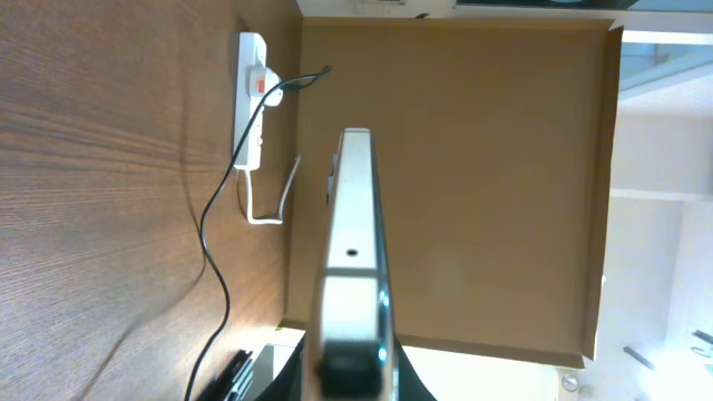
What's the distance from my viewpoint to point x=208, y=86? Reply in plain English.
Somewhere near 18.0 in.
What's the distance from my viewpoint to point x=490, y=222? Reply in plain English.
Somewhere near 36.3 in.
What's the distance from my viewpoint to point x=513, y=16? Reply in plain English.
Somewhere near 35.9 in.
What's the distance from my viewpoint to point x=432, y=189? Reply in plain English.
Somewhere near 36.7 in.
